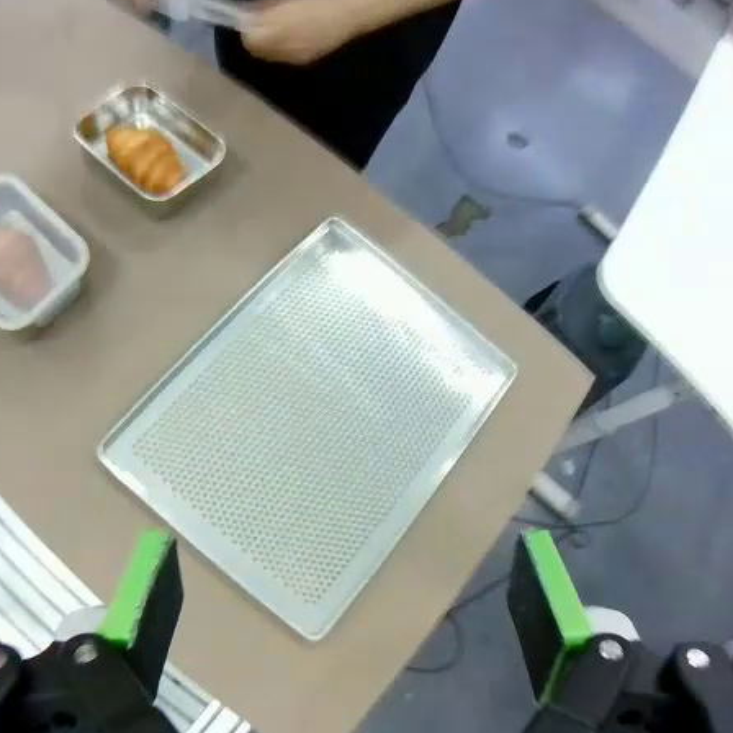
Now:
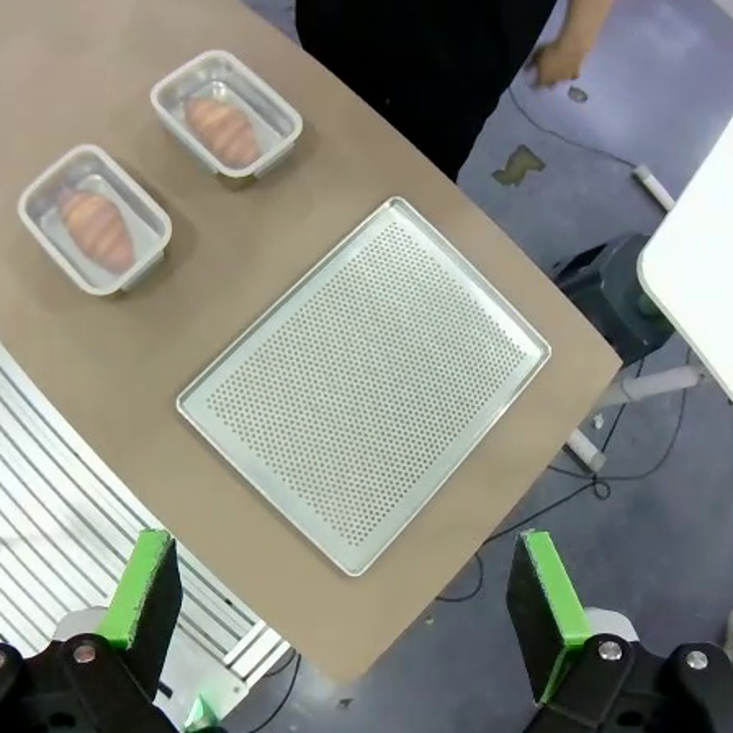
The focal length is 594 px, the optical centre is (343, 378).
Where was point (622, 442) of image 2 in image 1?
[595, 486]
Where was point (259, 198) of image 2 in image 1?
[184, 226]
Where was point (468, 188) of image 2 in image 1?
hidden
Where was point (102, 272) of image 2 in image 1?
[15, 306]
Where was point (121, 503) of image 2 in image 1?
[51, 573]
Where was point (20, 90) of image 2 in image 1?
out of view
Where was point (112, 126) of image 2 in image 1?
[31, 161]
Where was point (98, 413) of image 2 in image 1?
[14, 465]
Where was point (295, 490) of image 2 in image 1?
[239, 543]
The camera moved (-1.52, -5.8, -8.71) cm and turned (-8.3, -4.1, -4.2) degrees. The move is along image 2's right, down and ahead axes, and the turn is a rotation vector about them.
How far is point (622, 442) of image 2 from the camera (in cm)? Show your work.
In image 1: (595, 486)
Lens distortion: too large to triangulate
Depth by eye ~ 173.1 cm
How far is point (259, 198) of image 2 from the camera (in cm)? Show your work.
In image 1: (184, 226)
Lens distortion: too large to triangulate
Depth by eye ~ 75.6 cm
